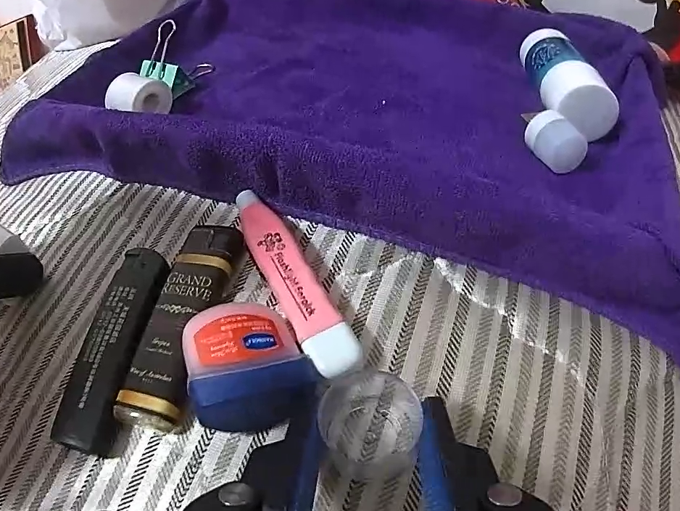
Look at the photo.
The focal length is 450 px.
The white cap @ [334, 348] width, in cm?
about 1.5 centimetres
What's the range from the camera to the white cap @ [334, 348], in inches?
about 5.1 inches
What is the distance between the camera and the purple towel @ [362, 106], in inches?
about 8.6 inches
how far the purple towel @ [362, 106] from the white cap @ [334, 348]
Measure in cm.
about 14.5 centimetres
